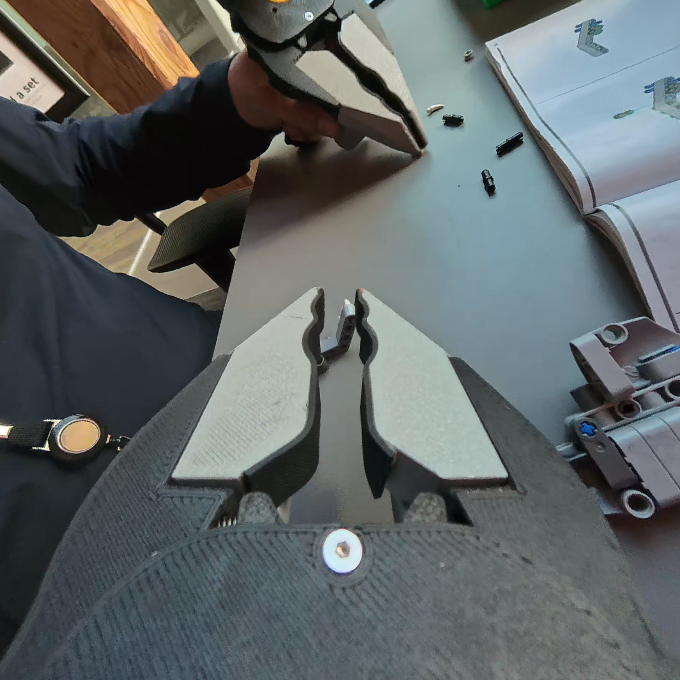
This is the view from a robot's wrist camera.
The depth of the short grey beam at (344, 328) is 7.1 inches.
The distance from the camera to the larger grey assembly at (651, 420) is 4.3 inches.
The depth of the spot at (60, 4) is 24.5 inches.
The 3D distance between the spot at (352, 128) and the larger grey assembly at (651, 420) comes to 9.3 inches.
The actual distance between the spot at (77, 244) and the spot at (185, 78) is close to 122.6 inches.
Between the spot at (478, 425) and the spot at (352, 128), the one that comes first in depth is the spot at (478, 425).
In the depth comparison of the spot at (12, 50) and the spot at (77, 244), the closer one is the spot at (12, 50).
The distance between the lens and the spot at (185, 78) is 11.9 inches.
